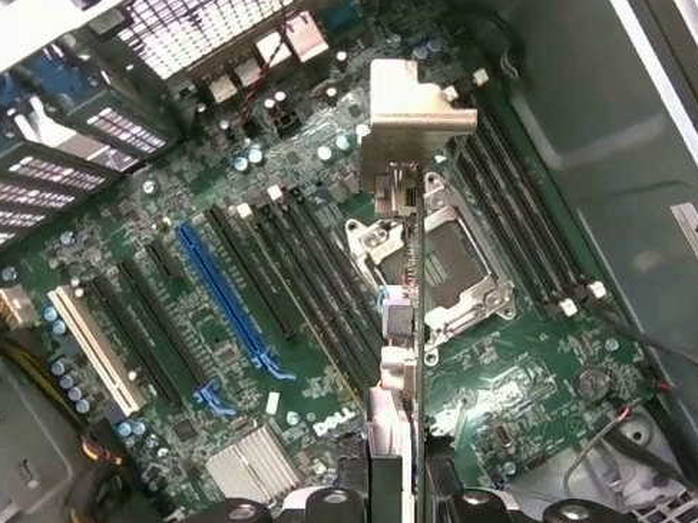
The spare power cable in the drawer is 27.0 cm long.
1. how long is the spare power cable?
The spare power cable is 27.0 cm long.
2. Are the camera and the processor socket at (x=443, y=251) separated by more than 8 in? Reply YES or NO.
YES.
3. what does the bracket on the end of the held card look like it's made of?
It looks like bare, shiny sheet metal.
4. Along the camera's viewing axis, how much farther is the spot at pixel (x=617, y=406) than the spot at pixel (x=598, y=62)? Reply in plain English.
The spot at pixel (x=617, y=406) sits deeper in the scene than the spot at pixel (x=598, y=62), by 4 in.
5. What's the distance to the spot at pixel (x=250, y=258) from the camera position? Reply in plain English.
The range from the camera to the spot at pixel (x=250, y=258) is 13 in.
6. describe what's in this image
Looking down into an open computer case, a gripper holds a circuit card edge-on above a green Dell board with an empty CPU socket, memory slots and a row of expansion slots, one of them blue.
7. distance camera the spot at pixel (x=218, y=12)
Reply in plain English.
In camera coordinates, the spot at pixel (x=218, y=12) has a depth of 11 in.
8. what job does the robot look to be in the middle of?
It seems to be holding an expansion card over an open desktop PC, probably to install it in a slot.
